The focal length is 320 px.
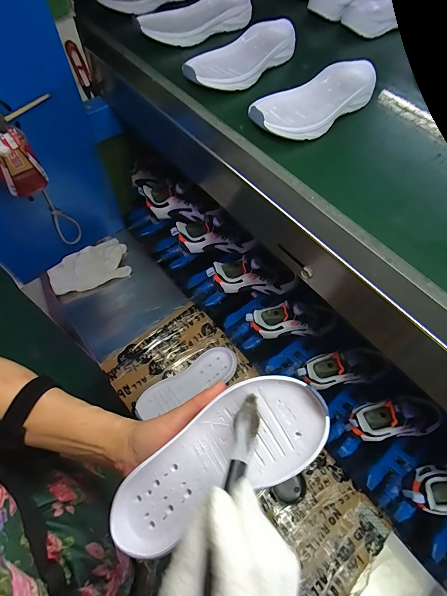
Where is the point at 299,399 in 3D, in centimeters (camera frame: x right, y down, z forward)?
(6.5, 8.6, 27.3)

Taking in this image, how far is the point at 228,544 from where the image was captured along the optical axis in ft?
0.672

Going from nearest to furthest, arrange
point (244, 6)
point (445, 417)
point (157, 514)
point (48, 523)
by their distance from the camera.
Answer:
point (157, 514) → point (48, 523) → point (244, 6) → point (445, 417)

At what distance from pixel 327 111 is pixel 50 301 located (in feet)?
2.486

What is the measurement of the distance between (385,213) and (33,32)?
565mm

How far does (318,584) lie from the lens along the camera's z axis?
506mm

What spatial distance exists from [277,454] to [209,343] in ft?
1.377

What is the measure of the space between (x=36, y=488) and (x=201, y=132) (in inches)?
19.22

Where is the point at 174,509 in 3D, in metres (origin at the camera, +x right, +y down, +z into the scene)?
(-0.043, 0.187, 0.285)

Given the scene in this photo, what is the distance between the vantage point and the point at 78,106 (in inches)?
23.94

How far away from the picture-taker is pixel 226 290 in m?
0.764

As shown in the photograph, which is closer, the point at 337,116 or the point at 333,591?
the point at 337,116

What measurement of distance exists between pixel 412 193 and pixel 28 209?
68.2cm

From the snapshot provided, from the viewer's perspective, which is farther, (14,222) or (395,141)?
(14,222)

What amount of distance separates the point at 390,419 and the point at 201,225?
1.883 ft

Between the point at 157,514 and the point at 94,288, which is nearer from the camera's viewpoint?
the point at 157,514

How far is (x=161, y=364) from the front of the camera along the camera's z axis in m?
0.665

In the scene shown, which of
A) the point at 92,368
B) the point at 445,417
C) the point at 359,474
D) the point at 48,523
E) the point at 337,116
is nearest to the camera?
the point at 48,523

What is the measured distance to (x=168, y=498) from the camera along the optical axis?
289 mm

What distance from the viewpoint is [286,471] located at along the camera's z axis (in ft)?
0.863

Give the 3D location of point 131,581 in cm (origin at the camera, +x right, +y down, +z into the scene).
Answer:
(-10.1, 31.1, 35.4)

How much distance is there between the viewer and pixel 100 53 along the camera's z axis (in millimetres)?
537

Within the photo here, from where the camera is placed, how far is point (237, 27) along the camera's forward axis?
572 mm
